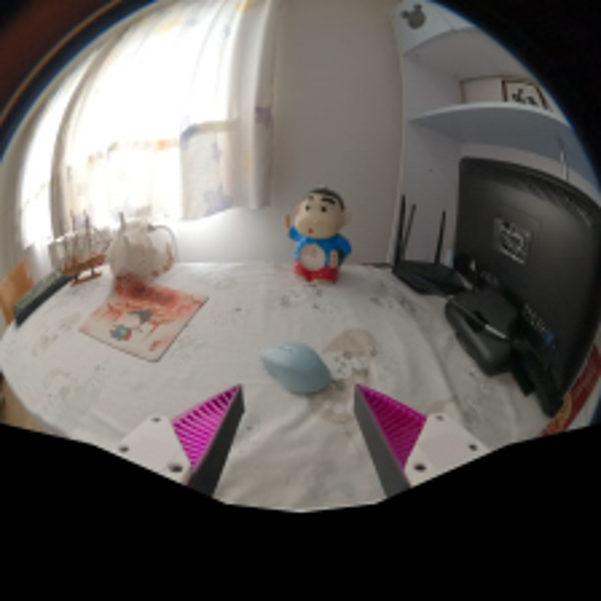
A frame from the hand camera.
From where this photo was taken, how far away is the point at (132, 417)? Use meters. The point at (132, 417) sits about 0.21 m away.
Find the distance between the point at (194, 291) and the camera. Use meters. About 0.49 m.
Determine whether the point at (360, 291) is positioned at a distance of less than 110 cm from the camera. yes
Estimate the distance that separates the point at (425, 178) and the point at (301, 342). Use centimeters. Straight line: 75 cm.
